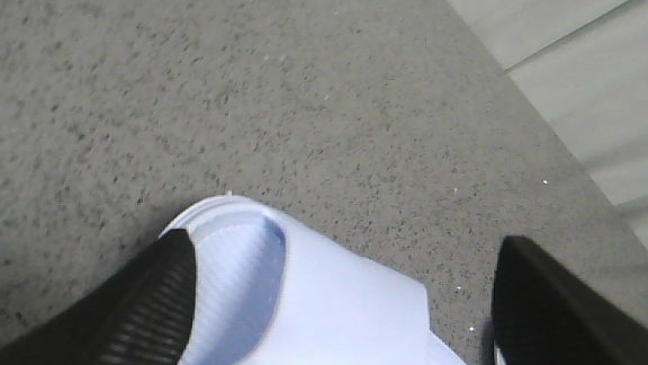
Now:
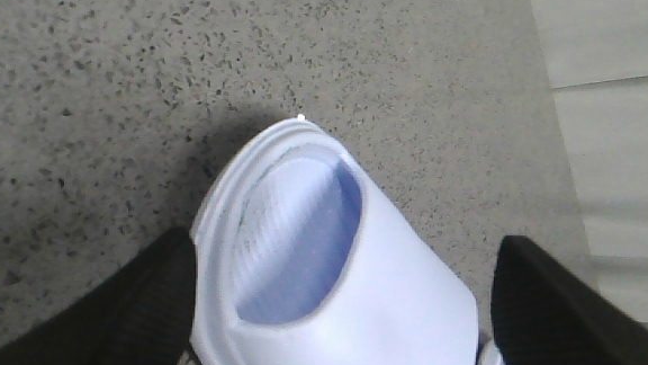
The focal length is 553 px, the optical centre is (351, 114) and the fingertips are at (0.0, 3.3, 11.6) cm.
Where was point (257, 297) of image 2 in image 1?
[211, 352]
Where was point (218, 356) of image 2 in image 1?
out of view
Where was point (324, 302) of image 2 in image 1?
[262, 338]
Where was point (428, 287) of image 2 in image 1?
[372, 294]
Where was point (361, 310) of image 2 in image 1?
[301, 334]
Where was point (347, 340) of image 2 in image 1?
[293, 363]
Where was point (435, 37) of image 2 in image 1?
[352, 76]
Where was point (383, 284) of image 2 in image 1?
[320, 306]
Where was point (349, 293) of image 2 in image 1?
[284, 325]
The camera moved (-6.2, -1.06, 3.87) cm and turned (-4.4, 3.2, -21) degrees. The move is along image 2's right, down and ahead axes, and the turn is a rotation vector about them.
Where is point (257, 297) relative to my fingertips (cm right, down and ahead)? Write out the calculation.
In image 1: (211, 352)
Lens distortion: small
Corrected for the turn = (211, 352) rotated by (4.4, -3.2, 21) degrees = (114, 238)
Parallax in x = 114 - 257 = -143 px
Pixels from centre = 114 - 351 = -237 px
Depth = (focal length * move right - pixels from centre * move ahead) / parallax = (553 * (-6.2) - (-237) * 3.87) / (-143) = (-3428.6 - (-917.19)) / (-143) = -2511.41 / (-143) = 17.6 cm
Right of the camera = (x - centre x) * depth / focal length = (257 - 351) * 17.6 / 553 = -3.0 cm
Down from the camera = (y - centre y) * depth / focal length = (297 - 114) * 17.6 / 553 = 5.8 cm
Offset = (right, down, depth) - fingertips = (-3.0, 5.8, 17.6) - (0.0, 3.3, 11.6) = (-3.0, 2.5, 6.0) cm
Between the fingers? no
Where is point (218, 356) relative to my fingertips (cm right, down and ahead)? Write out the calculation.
In image 1: out of view, so can't triangulate
Estimated depth ≈ 17.0 cm
Right of the camera = (x - centre x) * depth / focal length = (218 - 351) * 17.0 / 553 = -4.1 cm
Down from the camera = (y - centre y) * depth / focal length = (356 - 114) * 17.0 / 553 = 7.4 cm
Offset = (right, down, depth) - fingertips = (-4.1, 7.4, 17.0) - (0.0, 3.3, 11.6) = (-4.1, 4.1, 5.4) cm
Between the fingers? no
